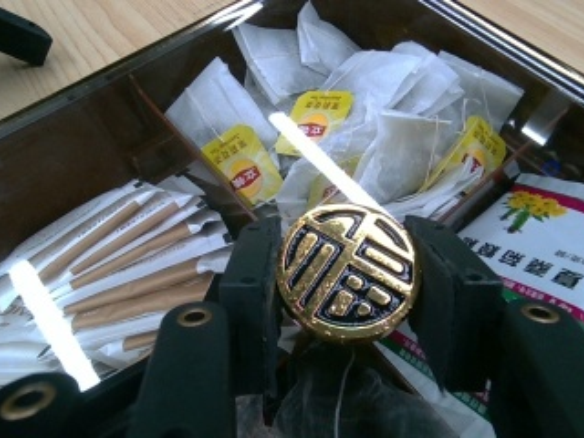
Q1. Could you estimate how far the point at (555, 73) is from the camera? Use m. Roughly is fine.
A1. About 0.15 m.

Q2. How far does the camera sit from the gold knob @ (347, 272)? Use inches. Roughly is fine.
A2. About 3 in.

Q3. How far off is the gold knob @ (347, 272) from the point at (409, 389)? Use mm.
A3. Roughly 42 mm.

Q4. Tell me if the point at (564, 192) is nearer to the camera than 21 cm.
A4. Yep

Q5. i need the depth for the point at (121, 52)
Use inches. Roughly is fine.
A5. Roughly 10 in from the viewpoint.

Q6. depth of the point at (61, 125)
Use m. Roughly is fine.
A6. Its depth is about 0.15 m.

